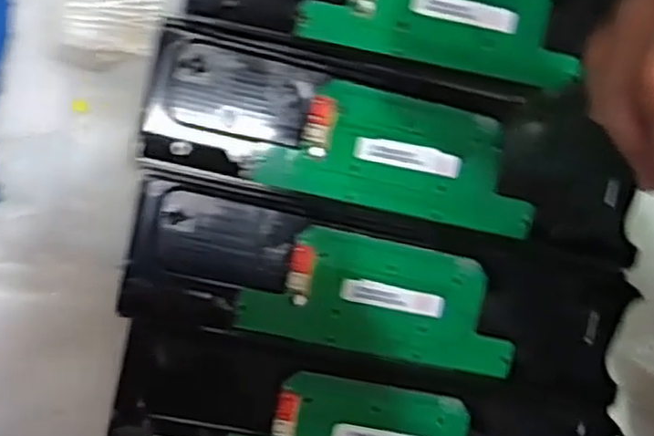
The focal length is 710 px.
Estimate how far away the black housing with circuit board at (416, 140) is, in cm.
33.4
